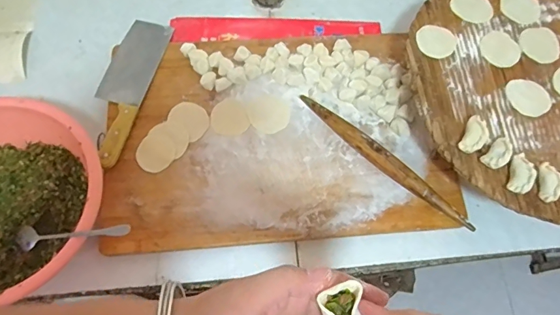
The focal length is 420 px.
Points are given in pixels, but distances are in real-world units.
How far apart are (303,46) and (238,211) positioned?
1.028ft

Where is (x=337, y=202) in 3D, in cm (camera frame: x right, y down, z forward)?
(9.0, 7.1, 66.6)

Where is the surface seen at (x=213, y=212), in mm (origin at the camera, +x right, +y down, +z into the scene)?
(-102, 84, 649)

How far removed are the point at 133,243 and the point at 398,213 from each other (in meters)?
0.404

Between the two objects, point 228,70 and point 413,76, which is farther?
point 228,70

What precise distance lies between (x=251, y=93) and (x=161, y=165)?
19.3cm

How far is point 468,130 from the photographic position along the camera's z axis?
0.592m

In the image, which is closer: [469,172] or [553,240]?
[469,172]

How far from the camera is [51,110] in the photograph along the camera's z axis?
65.6 centimetres

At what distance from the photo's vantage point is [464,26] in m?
0.685

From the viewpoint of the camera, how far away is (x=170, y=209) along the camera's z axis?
0.646 meters

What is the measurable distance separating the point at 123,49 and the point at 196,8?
6.62 inches

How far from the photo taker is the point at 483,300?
134.9cm

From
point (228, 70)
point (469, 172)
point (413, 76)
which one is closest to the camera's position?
point (469, 172)

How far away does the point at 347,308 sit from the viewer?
273 mm

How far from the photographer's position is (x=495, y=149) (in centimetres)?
58.5

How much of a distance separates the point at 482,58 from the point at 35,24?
778 millimetres

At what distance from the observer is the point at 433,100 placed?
0.628 metres

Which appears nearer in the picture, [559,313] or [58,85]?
[58,85]

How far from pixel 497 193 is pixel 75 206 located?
1.973ft

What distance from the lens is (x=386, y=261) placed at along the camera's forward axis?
2.168ft

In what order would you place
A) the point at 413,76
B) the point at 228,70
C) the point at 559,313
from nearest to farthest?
the point at 413,76 → the point at 228,70 → the point at 559,313

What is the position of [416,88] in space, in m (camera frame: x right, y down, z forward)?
(0.207, -0.105, 0.639)
